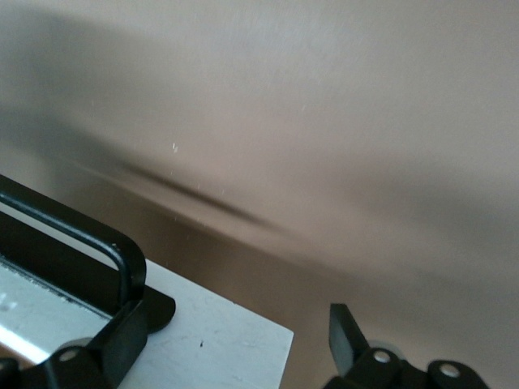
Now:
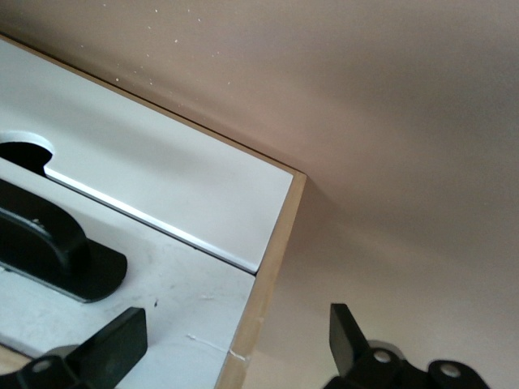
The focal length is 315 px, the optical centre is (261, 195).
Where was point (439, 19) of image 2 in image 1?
[367, 231]
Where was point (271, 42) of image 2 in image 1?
[256, 241]
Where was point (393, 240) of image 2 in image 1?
out of view
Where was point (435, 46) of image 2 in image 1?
[369, 247]
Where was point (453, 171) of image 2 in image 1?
[408, 335]
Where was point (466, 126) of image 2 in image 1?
[407, 300]
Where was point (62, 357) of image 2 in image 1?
on the gripper
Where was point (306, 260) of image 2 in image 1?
out of view
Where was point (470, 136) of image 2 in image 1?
[413, 308]
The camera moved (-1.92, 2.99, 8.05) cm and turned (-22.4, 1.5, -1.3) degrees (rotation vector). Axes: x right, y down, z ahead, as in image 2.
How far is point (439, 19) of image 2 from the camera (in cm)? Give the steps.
Same point in image 1: (367, 231)
Lens distortion: small
Corrected for the turn = (367, 231) rotated by (22.4, -1.5, 1.3) degrees = (362, 108)
Shift in y = 108 - 19 = 89 px
Pixels from centre = 108 - 195 = -87 px
Depth = (focal length * move down - pixels from centre * move ahead) / shift = (315 * 2.99 - (-87) * 8.05) / 89 = (941.85 - (-700.35)) / 89 = 1642.2 / 89 = 18.5 cm
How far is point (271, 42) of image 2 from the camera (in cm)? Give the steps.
Same point in image 1: (256, 241)
Lens distortion: small
Corrected for the turn = (256, 241) rotated by (22.4, -1.5, 1.3) degrees = (248, 116)
Shift in y = 116 - 42 = 74 px
Pixels from centre = 116 - 195 = -79 px
Depth = (focal length * move down - pixels from centre * move ahead) / shift = (315 * 2.99 - (-79) * 8.05) / 74 = (941.85 - (-635.95)) / 74 = 1577.8 / 74 = 21.3 cm
